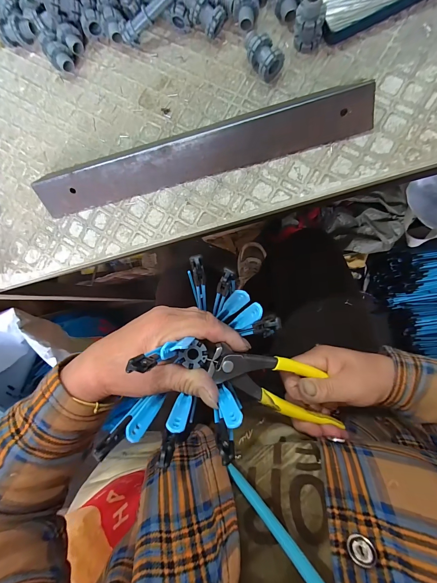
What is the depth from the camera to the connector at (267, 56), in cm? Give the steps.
Edge pixels: (246, 35), (279, 73)
Actual size across the line of sight ≈ 4.5 cm
Apparent size = √((279 - 246)² + (73 - 35)²) = 50 px
Focal length ≈ 270 px
Distance from the camera = focal length × actual size / apparent size = 270 × 4.5 / 50 = 24.3 cm
